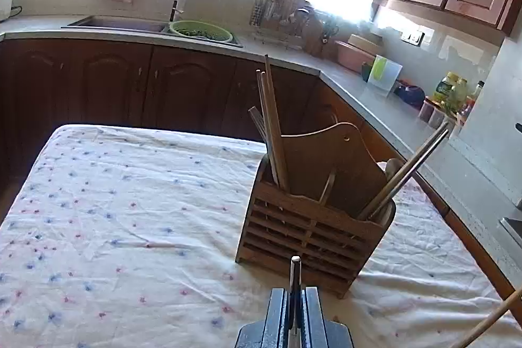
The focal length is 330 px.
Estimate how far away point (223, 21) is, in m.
1.516
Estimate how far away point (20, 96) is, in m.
0.984
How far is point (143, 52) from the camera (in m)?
1.078
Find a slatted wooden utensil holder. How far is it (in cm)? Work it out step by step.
Position in the image: (333, 245)
Endpoints: (248, 207), (372, 252)
Apparent span = sqrt((372 - 248)^2 + (252 - 207)^2) = 132 px
Real span: about 14.3 cm
Depth = focal length * real span / apparent span = 330 * 14.3 / 132 = 35.8 cm
